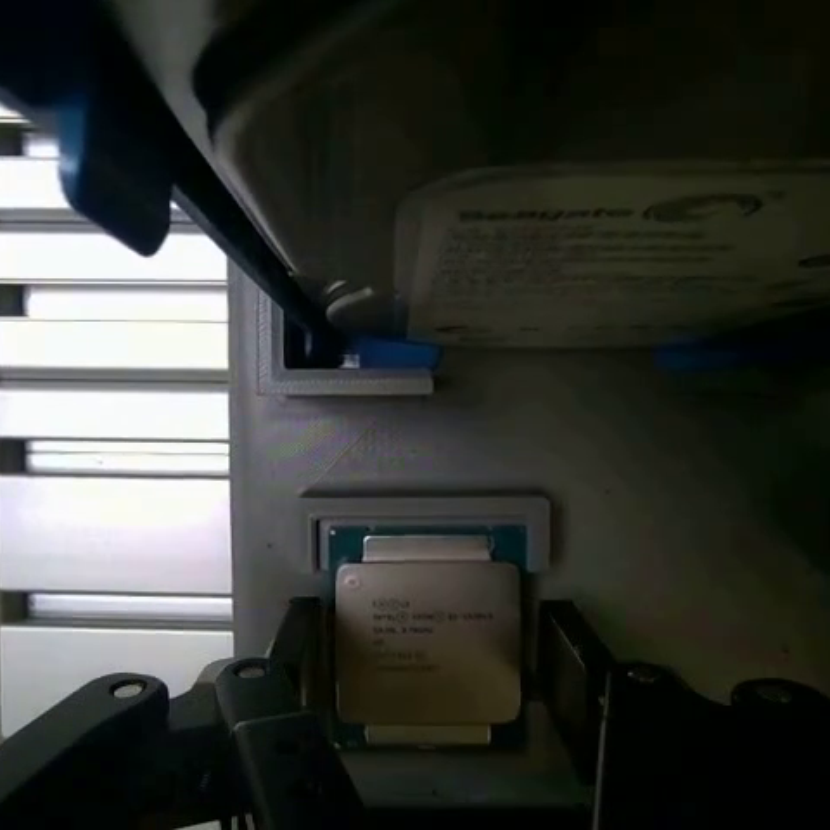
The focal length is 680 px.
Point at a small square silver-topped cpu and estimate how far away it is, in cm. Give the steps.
Position in the image: (429, 632)
Endpoints: (336, 643), (519, 643)
Size in the image = 519 - 336 = 183 px
Physical size: about 4.0 cm
Depth = focal length * physical size / size in the image = 680 * 4.0 / 183 = 14.9 cm
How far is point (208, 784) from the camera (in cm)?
9.9
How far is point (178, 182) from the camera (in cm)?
4.8
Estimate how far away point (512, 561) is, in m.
0.152
